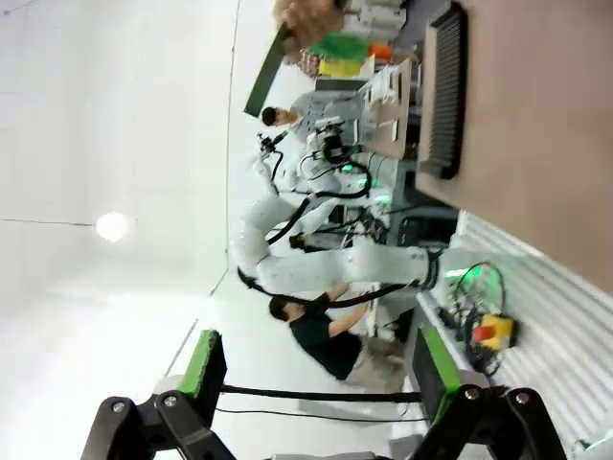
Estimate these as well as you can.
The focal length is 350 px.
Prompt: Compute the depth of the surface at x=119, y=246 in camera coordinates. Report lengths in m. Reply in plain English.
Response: 5.47 m, roughly.

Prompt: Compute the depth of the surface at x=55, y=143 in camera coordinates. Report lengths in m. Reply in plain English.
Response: 4.40 m, roughly.

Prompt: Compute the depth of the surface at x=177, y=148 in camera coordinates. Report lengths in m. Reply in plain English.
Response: 4.97 m, roughly.

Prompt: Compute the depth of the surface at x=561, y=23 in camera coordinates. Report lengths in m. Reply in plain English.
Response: 0.35 m, roughly.

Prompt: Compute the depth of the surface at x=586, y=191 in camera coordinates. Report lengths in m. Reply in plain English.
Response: 0.36 m, roughly.

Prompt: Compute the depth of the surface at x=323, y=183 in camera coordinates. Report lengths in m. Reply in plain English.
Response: 1.15 m, roughly.

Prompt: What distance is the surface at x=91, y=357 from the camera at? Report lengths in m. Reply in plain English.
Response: Estimated at 3.10 m.

